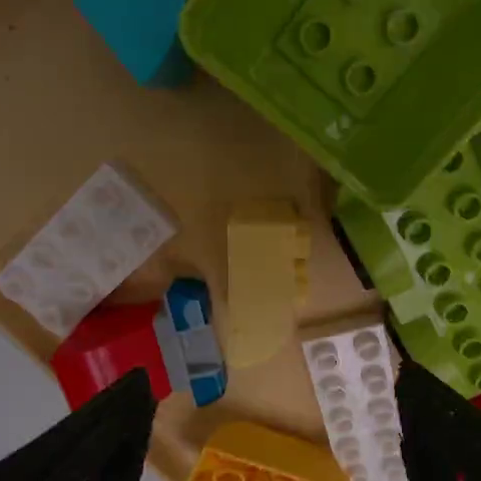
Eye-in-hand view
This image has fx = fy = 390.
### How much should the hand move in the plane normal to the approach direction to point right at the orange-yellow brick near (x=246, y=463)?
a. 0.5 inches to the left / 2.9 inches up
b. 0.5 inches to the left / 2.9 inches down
b

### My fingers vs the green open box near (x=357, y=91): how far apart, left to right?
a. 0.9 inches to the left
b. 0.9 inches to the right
b

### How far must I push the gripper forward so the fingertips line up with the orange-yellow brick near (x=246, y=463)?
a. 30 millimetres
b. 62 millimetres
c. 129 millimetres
a

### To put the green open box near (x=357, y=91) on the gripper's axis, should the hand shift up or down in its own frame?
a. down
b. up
b

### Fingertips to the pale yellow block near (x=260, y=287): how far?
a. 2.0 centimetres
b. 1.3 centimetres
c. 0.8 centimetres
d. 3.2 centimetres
d

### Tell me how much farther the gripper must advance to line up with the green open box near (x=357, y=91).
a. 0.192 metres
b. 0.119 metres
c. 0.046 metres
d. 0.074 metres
c

